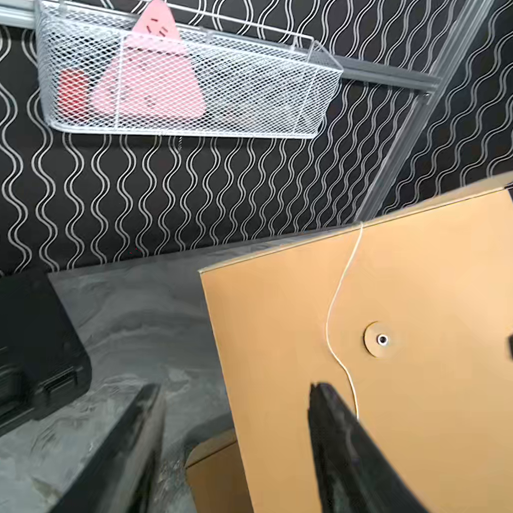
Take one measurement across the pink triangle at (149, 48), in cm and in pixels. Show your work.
Actual size: about 13.3 cm
Edges: (147, 115), (152, 0)
Size in the image = sqrt((152 - 147)^2 + (115 - 0)^2) = 115 px
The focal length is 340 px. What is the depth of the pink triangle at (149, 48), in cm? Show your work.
Distance from the camera = focal length * actual size / size in the image = 340 * 13.3 / 115 = 39.3 cm
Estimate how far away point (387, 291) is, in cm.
23.8
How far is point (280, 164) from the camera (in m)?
0.748
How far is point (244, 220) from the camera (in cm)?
78.6
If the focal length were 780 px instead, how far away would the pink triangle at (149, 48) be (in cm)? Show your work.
Distance from the camera = focal length * actual size / size in the image = 780 * 13.3 / 115 = 90.2 cm
